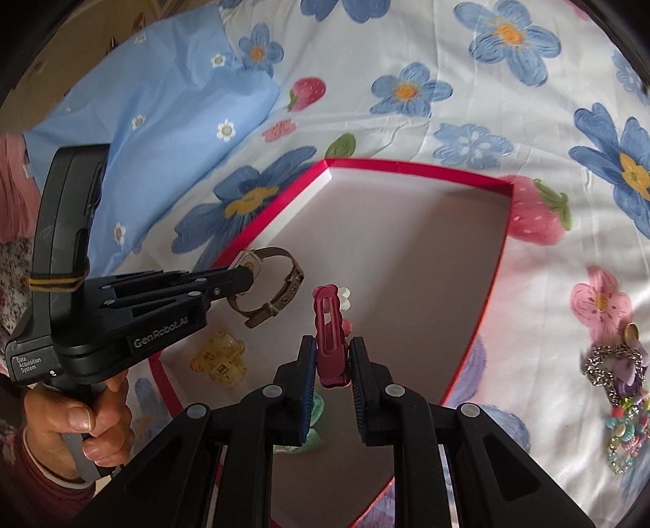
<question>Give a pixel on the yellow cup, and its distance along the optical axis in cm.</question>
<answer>Not in view</answer>
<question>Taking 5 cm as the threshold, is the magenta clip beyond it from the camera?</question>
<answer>Yes</answer>
